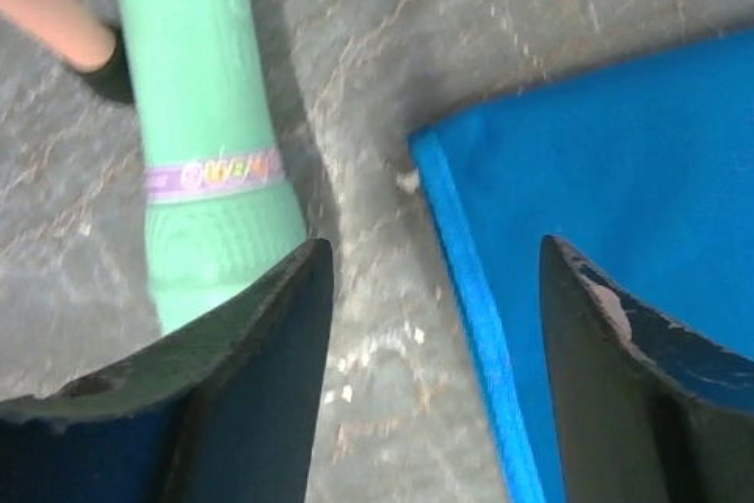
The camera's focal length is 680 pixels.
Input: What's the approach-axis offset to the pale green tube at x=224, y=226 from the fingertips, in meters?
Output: 0.018 m.
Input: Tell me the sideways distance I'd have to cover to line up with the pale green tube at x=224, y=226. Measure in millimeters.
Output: 53 mm left.
